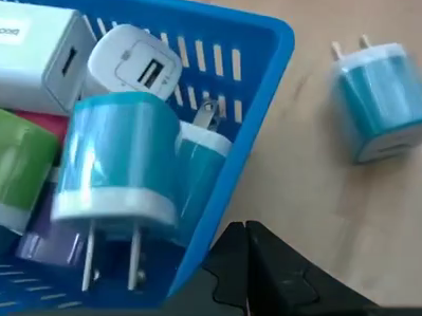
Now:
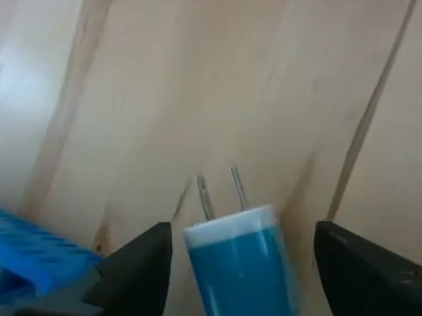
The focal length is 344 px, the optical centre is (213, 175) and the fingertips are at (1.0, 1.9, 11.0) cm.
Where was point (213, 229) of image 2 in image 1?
[352, 60]
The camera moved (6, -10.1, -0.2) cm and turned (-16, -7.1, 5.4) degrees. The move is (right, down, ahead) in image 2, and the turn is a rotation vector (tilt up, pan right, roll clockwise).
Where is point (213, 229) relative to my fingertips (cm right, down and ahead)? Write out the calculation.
Match in image 1: (352, 60)
Lens distortion: small
Without the rotation = (352, 60) rotated by (16, 7.1, -5.4) degrees = (413, -93)
Disparity in y = -93 - 229 = -322 px
Pixels from centre = -93 - 175 = -268 px
Depth = (focal length × move down - pixels from centre × move ahead) / disparity = (344 × (-10.1) - (-268) × (-0.2)) / (-322) = (-3474.4 - 53.6) / (-322) = -3528 / (-322) = 11.0 cm
Right of the camera = (x - centre x) × depth / focal length = (213 - 213) × 11.0 / 344 = 0.0 cm
Down from the camera = (y - centre y) × depth / focal length = (229 - 175) × 11.0 / 344 = 1.7 cm
From the fingertips = (right, down, depth) - fingertips = (0.0, 1.7, 11.0) - (1.0, 1.9, 11.0) = (-1.0, -0.2, 0.0) cm
Between the fingers? yes
